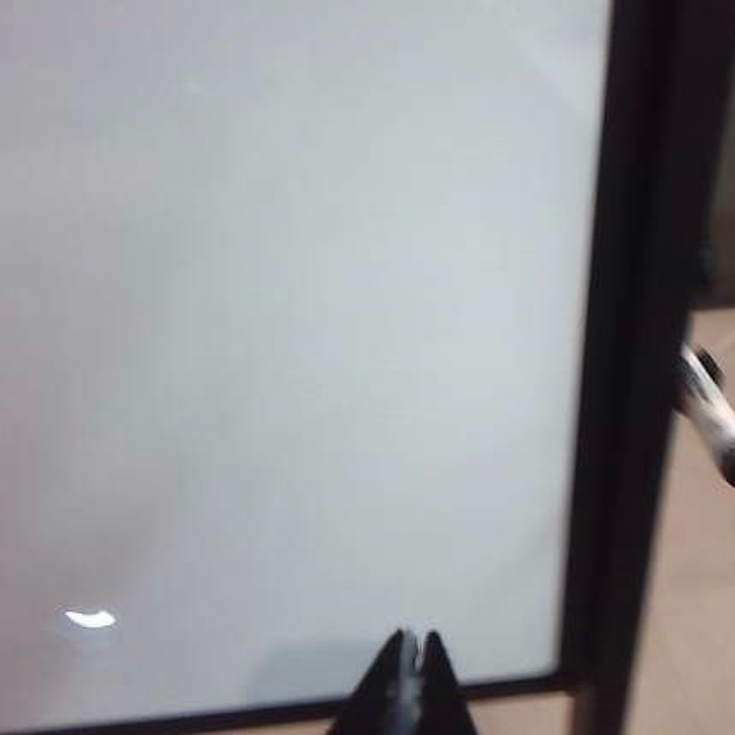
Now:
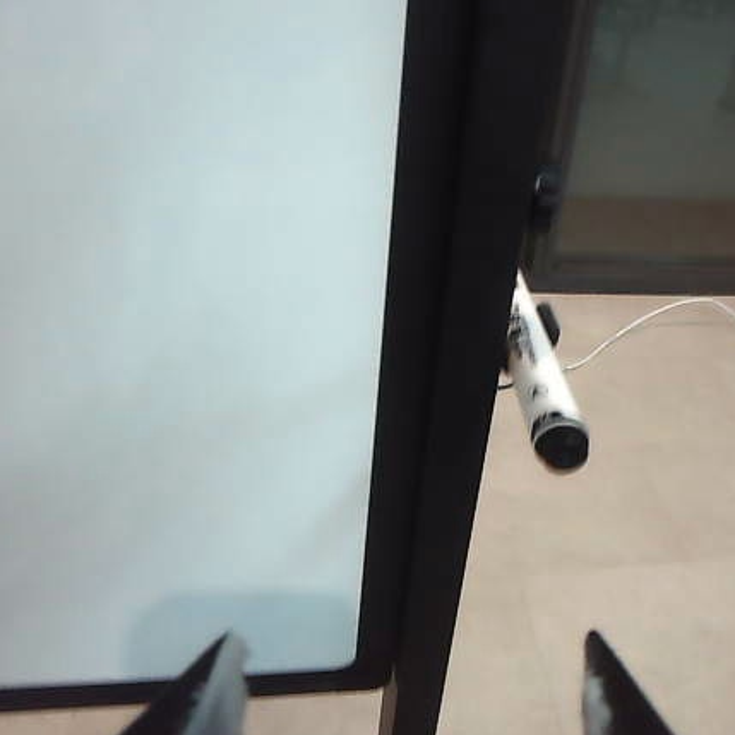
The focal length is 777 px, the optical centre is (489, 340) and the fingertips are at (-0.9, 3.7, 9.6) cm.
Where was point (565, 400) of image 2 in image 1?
out of view
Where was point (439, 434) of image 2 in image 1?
[626, 469]
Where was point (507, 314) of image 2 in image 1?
[673, 360]
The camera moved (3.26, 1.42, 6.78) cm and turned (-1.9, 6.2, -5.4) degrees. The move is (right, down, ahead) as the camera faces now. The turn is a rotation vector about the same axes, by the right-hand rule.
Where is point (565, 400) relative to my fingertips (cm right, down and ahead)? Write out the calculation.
Same point in image 1: out of view, so can't triangulate
Depth by eye ≈ 21.6 cm
Right of the camera = (x − centre x) × depth / focal length = (565 − 489) × 21.6 / 777 = 2.1 cm
Down from the camera = (y − centre y) × depth / focal length = (400 − 340) × 21.6 / 777 = 1.7 cm
From the fingertips = (right, down, depth) − fingertips = (2.1, 1.7, 21.6) − (-0.9, 3.7, 9.6) = (3.0, -2.0, 12.0) cm
Between the fingers? no
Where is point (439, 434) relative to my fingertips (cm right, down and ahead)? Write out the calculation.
Same point in image 1: (626, 469)
Lens distortion: small
Without the rotation = (626, 469) rotated by (1.9, -6.2, 5.4) degrees = (529, 449)
Parallax in x = 529 − 439 = 90 px
Pixels from centre = 529 − 489 = 40 px
Depth = (focal length × move right − pixels from centre × move ahead) / parallax = (777 × 3.26 − 40 × 6.78) / 90 = (2533.02 − 271.2) / 90 = 2261.82 / 90 = 25.1 cm
Right of the camera = (x − centre x) × depth / focal length = (439 − 489) × 25.1 / 777 = -1.6 cm
Down from the camera = (y − centre y) × depth / focal length = (434 − 340) × 25.1 / 777 = 3.0 cm
From the fingertips = (right, down, depth) − fingertips = (-1.6, 3.0, 25.1) − (-0.9, 3.7, 9.6) = (-0.7, -0.7, 15.5) cm
Between the fingers? no
